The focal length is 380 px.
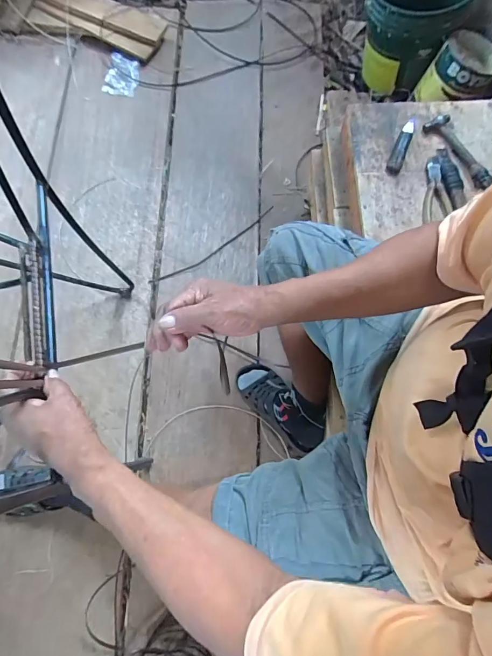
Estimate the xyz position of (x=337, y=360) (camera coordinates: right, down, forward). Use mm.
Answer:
(137, 48, 567)

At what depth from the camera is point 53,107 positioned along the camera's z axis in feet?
3.71

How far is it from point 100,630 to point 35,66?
4.834ft

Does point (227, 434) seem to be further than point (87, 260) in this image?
No

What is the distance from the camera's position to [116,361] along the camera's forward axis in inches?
36.36

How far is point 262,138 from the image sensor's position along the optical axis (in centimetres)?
115.9

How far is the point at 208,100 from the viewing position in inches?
47.29

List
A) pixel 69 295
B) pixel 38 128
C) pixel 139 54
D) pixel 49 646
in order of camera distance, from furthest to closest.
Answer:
pixel 139 54, pixel 38 128, pixel 69 295, pixel 49 646

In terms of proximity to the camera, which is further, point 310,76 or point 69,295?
point 310,76

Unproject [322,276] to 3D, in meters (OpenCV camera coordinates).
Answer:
(0.082, -0.056, 0.410)

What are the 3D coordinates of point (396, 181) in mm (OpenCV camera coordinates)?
(287, -279, 724)

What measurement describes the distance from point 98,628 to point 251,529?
49.6 centimetres

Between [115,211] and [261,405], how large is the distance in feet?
2.12

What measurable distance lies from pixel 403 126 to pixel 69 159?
0.86 m

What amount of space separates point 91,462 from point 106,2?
1.44 metres

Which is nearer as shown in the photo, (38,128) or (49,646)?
(49,646)

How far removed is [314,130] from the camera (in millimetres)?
1218

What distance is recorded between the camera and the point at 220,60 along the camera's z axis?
4.063ft

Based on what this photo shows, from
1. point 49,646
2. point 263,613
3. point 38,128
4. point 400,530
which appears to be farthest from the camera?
point 38,128

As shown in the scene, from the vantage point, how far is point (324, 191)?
862 millimetres

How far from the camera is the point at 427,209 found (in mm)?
711

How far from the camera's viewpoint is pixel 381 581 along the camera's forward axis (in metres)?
0.43

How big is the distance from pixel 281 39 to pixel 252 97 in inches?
11.09
